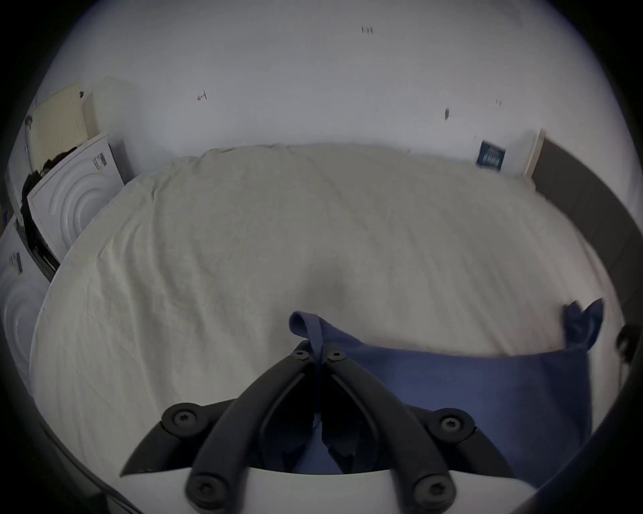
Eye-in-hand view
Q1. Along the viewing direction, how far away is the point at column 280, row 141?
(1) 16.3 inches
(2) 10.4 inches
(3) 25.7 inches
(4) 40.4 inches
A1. 3

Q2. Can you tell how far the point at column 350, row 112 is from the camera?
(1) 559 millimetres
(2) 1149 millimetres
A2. 1

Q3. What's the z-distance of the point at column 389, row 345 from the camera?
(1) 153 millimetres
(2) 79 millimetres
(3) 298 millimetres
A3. 1

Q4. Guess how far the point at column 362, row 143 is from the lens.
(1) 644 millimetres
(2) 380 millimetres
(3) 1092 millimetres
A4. 1

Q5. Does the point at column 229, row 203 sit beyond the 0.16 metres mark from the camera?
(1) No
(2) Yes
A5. 2

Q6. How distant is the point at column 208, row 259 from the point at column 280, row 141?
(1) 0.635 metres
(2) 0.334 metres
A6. 1

